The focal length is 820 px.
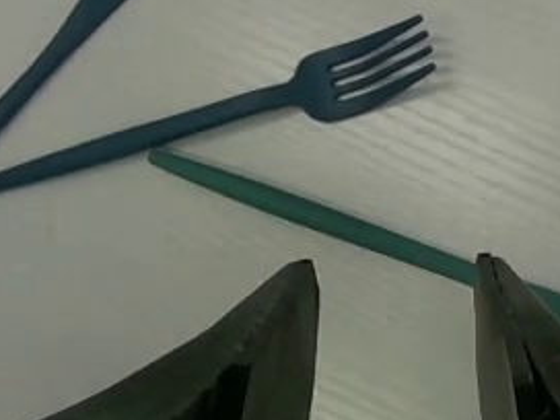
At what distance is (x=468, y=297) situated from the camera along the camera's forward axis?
0.236 m

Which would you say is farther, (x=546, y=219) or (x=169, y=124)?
(x=169, y=124)

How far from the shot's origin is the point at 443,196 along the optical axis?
0.239 meters

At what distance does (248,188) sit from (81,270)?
0.064 meters

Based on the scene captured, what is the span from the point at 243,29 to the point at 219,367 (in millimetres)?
185

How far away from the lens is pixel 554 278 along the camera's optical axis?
0.743 feet

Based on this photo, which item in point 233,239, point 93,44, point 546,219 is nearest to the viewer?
point 546,219

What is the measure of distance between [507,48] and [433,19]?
25mm

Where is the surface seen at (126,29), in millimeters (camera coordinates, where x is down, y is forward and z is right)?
(-60, 280, -50)

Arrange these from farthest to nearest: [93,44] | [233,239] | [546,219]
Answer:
1. [93,44]
2. [233,239]
3. [546,219]

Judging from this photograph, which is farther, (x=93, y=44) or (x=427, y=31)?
(x=93, y=44)

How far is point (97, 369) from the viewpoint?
278 mm

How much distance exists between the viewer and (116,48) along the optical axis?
0.281 meters

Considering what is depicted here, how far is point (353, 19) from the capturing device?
25.2 centimetres

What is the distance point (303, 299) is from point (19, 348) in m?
0.185

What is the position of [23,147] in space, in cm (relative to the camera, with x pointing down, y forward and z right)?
(-2.2, 29.2, -8.5)

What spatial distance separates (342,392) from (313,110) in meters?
0.086

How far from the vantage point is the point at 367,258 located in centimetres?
24.7

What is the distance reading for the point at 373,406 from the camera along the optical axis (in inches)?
9.63

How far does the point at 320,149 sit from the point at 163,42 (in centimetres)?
6.5

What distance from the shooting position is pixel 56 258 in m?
0.286

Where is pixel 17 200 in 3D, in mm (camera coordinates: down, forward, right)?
(-4, 292, -87)

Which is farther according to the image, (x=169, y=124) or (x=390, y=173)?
(x=169, y=124)
